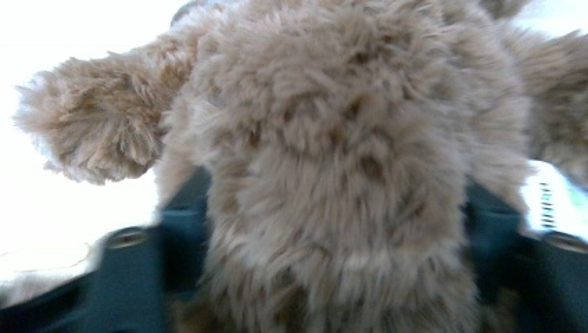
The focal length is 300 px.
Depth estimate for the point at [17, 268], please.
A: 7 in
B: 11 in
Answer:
A
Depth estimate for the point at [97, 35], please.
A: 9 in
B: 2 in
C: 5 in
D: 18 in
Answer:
A
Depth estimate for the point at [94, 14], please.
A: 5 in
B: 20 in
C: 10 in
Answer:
C
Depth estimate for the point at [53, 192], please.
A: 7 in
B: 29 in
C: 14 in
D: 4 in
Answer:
A
